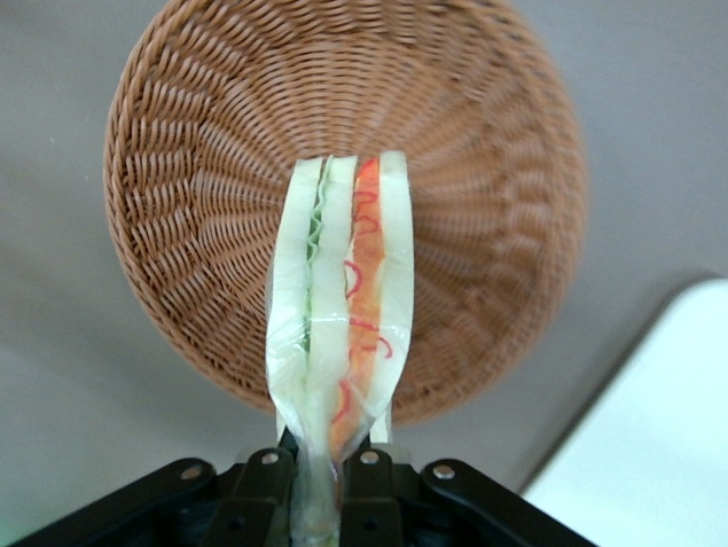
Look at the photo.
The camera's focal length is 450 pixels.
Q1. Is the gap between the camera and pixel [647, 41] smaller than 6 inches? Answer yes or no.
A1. no

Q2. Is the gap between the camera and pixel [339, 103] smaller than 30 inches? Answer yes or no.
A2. yes

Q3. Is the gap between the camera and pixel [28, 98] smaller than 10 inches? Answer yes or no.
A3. no

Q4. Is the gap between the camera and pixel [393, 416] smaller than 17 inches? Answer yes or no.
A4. yes

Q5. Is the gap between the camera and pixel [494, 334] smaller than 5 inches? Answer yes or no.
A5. no

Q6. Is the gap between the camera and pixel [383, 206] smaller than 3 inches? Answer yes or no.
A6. no

